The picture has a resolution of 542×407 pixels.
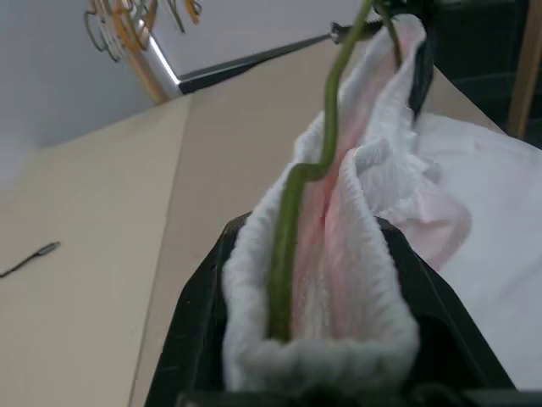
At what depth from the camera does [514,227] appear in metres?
0.254

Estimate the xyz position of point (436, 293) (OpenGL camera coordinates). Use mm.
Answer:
(39, -22, -78)

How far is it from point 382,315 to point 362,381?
0.054 feet

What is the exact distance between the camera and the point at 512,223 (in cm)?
25.7

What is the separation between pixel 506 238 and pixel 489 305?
0.190 ft

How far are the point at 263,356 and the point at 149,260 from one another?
342mm

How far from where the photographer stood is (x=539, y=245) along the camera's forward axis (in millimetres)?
240

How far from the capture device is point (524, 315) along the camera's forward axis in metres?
0.215

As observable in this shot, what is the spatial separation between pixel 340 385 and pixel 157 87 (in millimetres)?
773

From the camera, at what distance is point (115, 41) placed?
56.8 cm

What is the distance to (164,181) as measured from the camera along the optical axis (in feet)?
1.624

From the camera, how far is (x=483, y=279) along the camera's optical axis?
23.5cm

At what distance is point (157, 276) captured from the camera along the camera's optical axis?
1.206ft

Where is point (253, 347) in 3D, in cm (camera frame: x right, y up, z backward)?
(-0.4, -3.5, -8.0)

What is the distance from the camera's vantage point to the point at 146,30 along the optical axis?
634 mm

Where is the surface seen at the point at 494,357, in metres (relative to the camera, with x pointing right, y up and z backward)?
(0.044, -0.030, -0.065)

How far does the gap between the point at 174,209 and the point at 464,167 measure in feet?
1.092

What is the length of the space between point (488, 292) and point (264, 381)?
0.218 meters
